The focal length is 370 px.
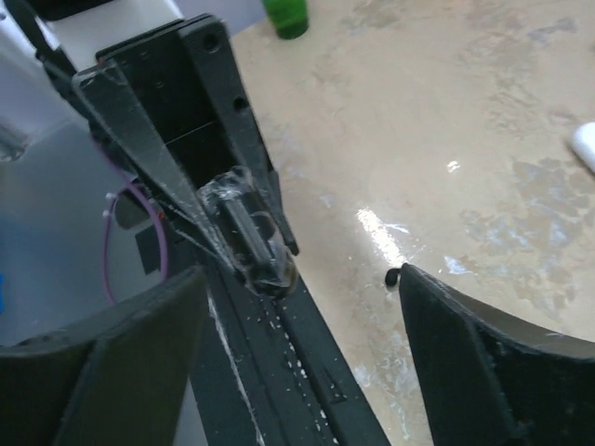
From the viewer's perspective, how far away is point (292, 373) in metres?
0.353

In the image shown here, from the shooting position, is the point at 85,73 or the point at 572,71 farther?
the point at 572,71

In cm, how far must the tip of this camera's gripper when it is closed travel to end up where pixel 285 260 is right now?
2.1

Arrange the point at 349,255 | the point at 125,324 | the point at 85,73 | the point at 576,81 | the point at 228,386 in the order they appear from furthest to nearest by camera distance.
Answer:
the point at 576,81 > the point at 349,255 > the point at 228,386 > the point at 85,73 > the point at 125,324

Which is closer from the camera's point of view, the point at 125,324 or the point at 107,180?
the point at 125,324

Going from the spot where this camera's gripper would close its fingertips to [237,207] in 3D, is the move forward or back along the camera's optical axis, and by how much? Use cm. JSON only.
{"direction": "forward", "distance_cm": 1.9}

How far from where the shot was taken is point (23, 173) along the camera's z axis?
1.983ft

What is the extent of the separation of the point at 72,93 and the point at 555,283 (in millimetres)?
446

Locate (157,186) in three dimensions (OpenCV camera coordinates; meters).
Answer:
(-0.078, -0.022, 0.192)

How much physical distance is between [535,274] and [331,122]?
300 mm

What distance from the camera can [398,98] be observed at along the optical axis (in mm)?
480

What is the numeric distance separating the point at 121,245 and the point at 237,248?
37.3 cm

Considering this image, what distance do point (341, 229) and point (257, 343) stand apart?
15.3 centimetres

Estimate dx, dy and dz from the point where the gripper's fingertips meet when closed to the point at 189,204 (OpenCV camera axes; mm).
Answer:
(-55, -29, 28)

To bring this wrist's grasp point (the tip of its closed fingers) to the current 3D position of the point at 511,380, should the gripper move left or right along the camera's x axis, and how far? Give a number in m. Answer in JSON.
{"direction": "right", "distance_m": 0.041}

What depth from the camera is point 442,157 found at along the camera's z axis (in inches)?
16.62

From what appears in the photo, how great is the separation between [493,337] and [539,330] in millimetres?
14

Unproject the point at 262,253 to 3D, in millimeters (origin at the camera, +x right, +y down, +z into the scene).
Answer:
(-19, 11, 164)

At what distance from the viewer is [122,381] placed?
8.2cm

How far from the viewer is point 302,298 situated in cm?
38.8

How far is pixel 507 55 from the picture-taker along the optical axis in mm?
467

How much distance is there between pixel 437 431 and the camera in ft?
0.352

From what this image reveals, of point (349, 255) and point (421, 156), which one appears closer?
point (349, 255)

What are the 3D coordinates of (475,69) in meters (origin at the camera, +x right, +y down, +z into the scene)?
(0.221, -0.207, 0.470)

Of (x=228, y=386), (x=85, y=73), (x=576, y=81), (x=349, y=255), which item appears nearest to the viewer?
(x=85, y=73)

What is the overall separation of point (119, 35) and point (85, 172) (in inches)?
18.07

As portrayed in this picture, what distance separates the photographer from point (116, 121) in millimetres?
169
